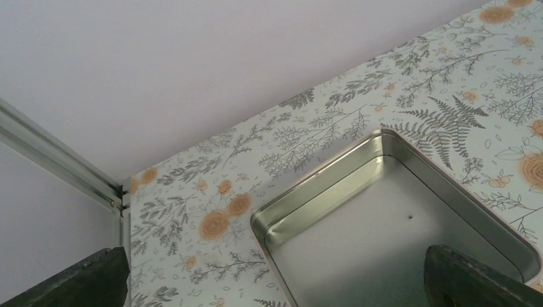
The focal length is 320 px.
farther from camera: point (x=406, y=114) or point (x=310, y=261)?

Point (x=406, y=114).

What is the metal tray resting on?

The metal tray is resting on a surface with a floral and leaf pattern.

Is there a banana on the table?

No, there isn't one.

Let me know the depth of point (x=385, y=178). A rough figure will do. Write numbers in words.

Thirty-six centimetres.

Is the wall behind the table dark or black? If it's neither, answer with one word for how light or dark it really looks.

Pale

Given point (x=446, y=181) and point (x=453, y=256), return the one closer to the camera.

Point (x=453, y=256).

